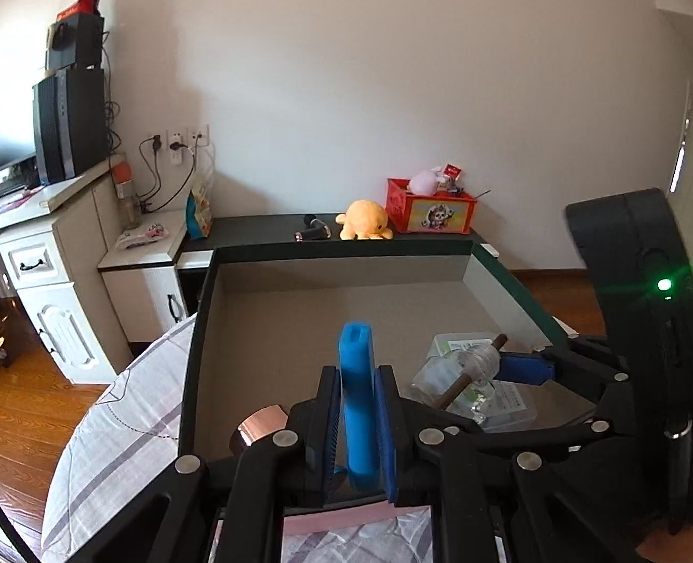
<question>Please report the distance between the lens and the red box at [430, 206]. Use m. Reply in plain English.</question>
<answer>The red box at [430, 206] sits 1.195m from the camera.</answer>
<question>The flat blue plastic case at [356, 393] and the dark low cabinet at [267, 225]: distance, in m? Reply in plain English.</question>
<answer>From the flat blue plastic case at [356, 393] to the dark low cabinet at [267, 225] it is 1.161m.</answer>
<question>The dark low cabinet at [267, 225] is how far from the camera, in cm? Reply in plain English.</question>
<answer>The camera is separated from the dark low cabinet at [267, 225] by 120.1cm.</answer>
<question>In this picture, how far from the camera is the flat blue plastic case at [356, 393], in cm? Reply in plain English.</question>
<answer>The range from the camera to the flat blue plastic case at [356, 393] is 11.3cm.</answer>
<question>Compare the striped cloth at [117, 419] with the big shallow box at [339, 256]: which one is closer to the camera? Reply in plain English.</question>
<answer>Between the big shallow box at [339, 256] and the striped cloth at [117, 419], the nearer to the camera turns out to be the striped cloth.</answer>
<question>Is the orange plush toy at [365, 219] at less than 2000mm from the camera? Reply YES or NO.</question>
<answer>YES</answer>
